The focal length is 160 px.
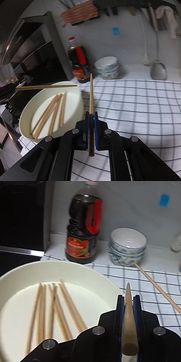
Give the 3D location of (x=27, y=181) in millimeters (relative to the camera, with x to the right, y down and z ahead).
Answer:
(-189, -236, 367)

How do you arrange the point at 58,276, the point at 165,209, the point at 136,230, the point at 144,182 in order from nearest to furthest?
the point at 58,276
the point at 144,182
the point at 165,209
the point at 136,230

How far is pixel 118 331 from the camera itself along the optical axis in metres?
0.079

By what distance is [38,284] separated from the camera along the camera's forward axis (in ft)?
1.227

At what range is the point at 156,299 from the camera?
1.364 feet

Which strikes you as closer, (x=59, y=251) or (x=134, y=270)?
(x=134, y=270)

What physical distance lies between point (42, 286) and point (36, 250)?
0.601 feet

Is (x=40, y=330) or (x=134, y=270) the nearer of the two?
(x=40, y=330)

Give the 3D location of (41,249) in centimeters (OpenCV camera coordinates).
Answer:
(-16.3, -6.7, 50.6)

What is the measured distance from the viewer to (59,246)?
21.94 inches

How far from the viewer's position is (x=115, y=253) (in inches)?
18.66

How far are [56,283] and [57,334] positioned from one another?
134mm

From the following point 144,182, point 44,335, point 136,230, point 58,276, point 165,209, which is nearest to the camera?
point 44,335

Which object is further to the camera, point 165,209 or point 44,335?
point 165,209

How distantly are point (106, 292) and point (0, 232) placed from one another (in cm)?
40.9

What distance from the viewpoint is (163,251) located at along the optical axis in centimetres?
57.3

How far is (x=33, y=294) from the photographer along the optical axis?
0.352 meters

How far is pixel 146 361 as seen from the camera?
0.201ft

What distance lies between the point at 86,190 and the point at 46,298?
0.285m

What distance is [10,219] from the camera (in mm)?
442

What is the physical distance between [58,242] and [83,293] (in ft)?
0.860

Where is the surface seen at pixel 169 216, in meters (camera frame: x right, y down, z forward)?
(0.271, -0.196, 0.485)

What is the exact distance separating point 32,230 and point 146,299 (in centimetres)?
39.5
